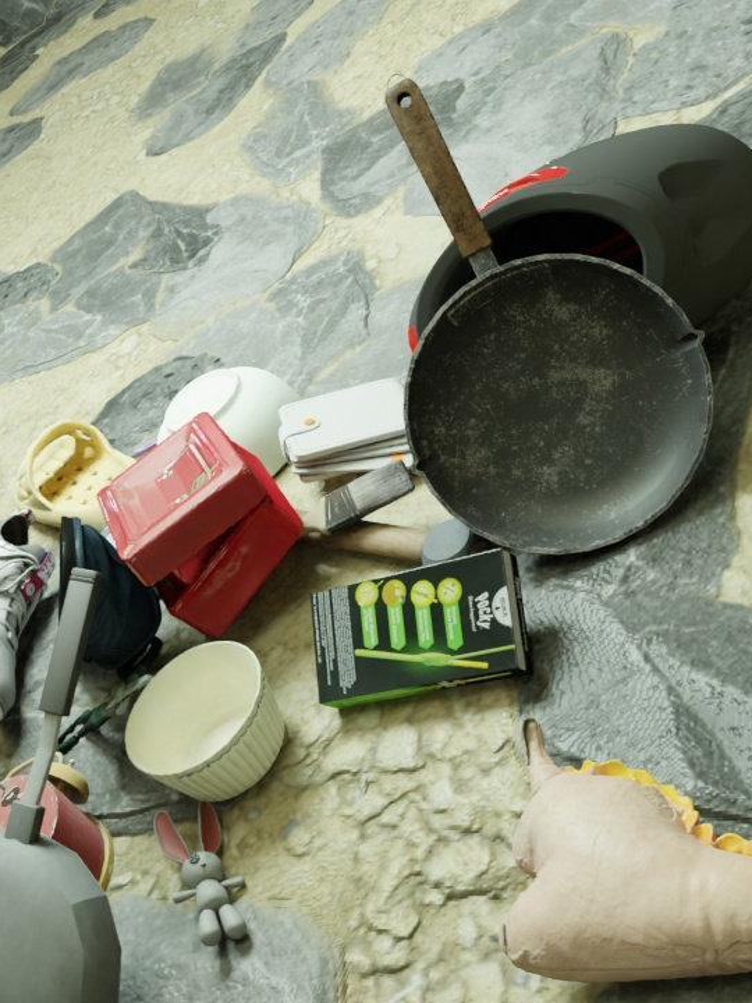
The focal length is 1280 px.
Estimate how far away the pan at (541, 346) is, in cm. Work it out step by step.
Edge pixels: (387, 102), (710, 374)
Actual size parallel to the image plane ~ 29.3 cm
Apparent size = sqrt((710 - 387)**2 + (374 - 102)**2) = 422 px
Depth = focal length * actual size / apparent size = 1280 * 29.3 / 422 = 88.9 cm
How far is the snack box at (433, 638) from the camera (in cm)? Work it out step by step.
Edge pixels: (314, 649), (523, 609)
Actual size parallel to the image plane ~ 14.5 cm
Apparent size = sqrt((523 - 314)**2 + (649 - 609)**2) = 213 px
Depth = focal length * actual size / apparent size = 1280 * 14.5 / 213 = 87.1 cm
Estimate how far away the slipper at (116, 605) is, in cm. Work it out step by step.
Edge pixels: (69, 517), (126, 675)
Actual size parallel to the image plane ~ 13.4 cm
Apparent size = sqrt((126 - 69)**2 + (675 - 517)**2) = 168 px
Depth = focal length * actual size / apparent size = 1280 * 13.4 / 168 = 102.1 cm
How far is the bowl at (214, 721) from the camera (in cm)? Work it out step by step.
Edge pixels: (125, 725), (285, 725)
Actual size parallel to the image plane ~ 11.5 cm
Apparent size = 285 - 125 = 160 px
Depth = focal length * actual size / apparent size = 1280 * 11.5 / 160 = 92.0 cm
